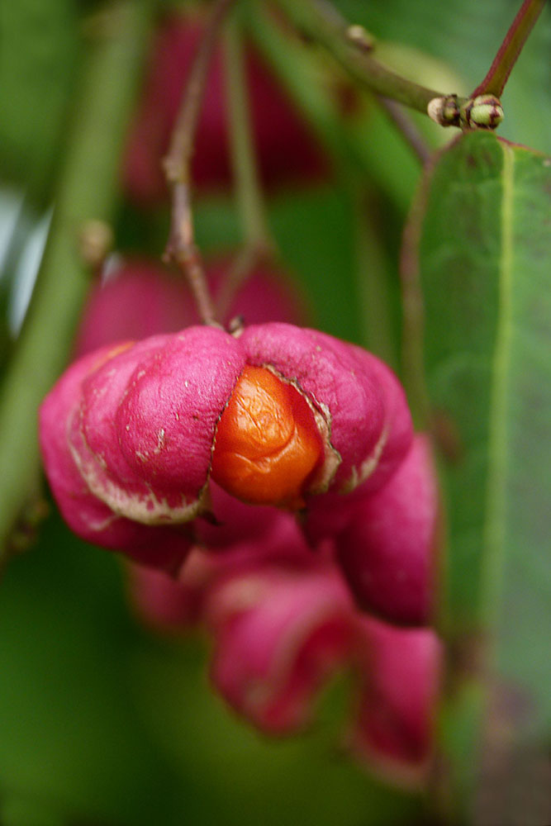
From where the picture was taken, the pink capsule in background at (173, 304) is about 3.5 inches away.
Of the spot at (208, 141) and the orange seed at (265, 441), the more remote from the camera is the spot at (208, 141).
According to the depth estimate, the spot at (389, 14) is 3.4 inches from the camera.
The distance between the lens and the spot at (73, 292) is 2.7 inches.
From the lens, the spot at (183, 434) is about 2.1 inches away.
